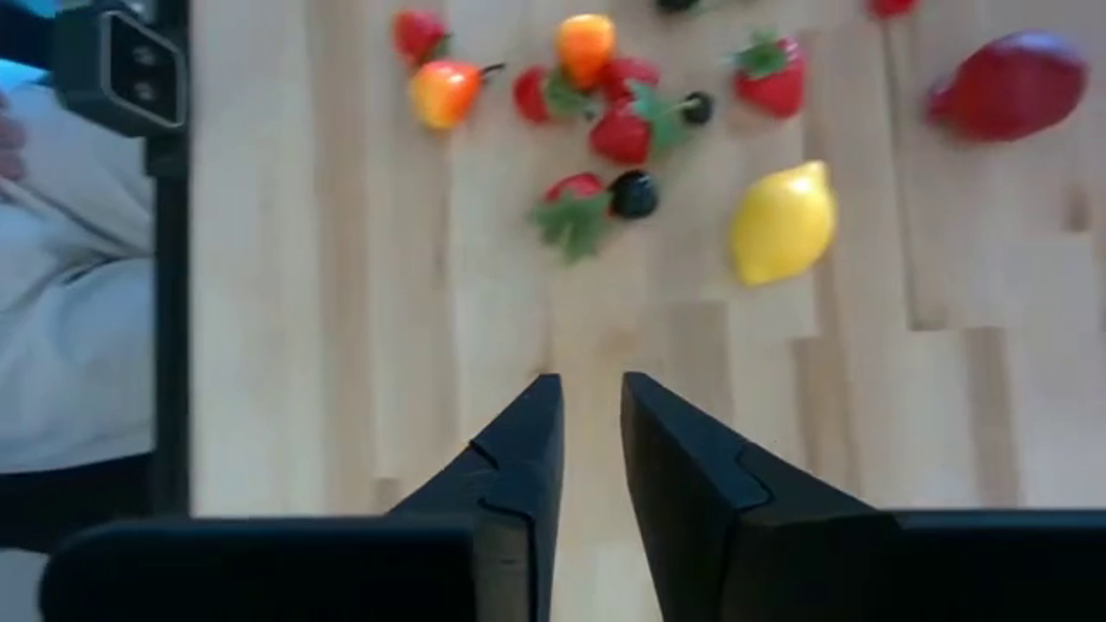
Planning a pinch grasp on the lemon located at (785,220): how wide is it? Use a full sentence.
The width of the lemon located at (785,220) is 4.6cm.
